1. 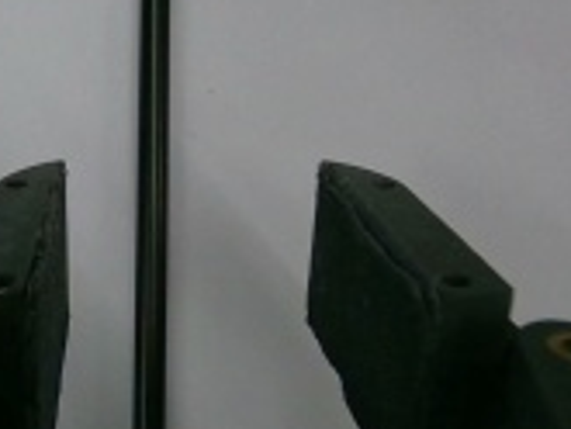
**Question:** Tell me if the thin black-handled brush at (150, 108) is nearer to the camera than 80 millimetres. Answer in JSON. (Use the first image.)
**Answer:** {"value": false}

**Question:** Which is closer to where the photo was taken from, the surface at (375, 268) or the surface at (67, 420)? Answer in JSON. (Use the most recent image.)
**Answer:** {"value": "surface at (375, 268)"}

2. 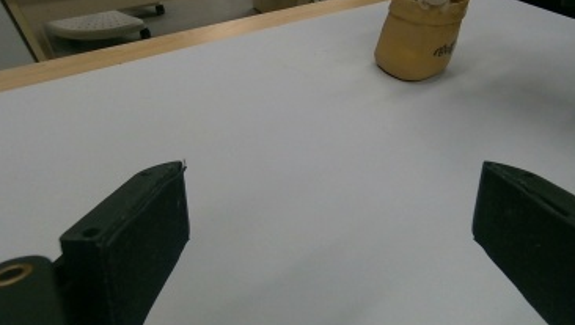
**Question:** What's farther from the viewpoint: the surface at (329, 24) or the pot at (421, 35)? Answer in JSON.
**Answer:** {"value": "surface at (329, 24)"}

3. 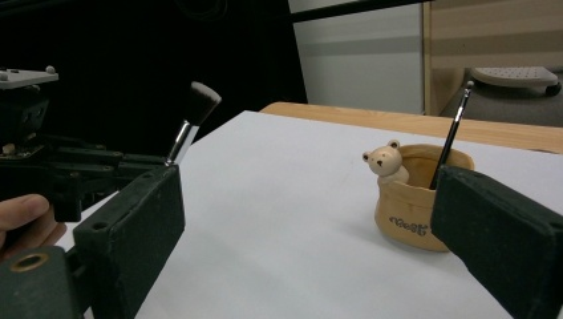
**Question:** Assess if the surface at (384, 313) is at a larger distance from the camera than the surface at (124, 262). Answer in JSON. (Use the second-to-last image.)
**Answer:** {"value": true}

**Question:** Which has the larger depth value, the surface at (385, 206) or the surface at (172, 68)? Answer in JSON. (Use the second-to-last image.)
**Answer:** {"value": "surface at (172, 68)"}

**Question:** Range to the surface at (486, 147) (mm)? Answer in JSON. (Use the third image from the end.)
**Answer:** {"value_mm": 154}

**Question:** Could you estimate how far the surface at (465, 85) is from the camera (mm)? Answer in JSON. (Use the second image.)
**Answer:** {"value_mm": 350}

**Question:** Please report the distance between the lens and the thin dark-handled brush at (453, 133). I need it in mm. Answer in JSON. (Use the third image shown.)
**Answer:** {"value_mm": 258}

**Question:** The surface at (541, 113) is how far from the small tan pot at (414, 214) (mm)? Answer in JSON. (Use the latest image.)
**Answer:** {"value_mm": 1628}

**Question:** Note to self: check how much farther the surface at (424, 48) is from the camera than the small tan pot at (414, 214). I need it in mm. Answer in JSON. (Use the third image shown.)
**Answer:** {"value_mm": 1084}

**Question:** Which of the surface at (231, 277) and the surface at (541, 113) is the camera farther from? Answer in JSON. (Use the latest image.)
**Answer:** {"value": "surface at (541, 113)"}

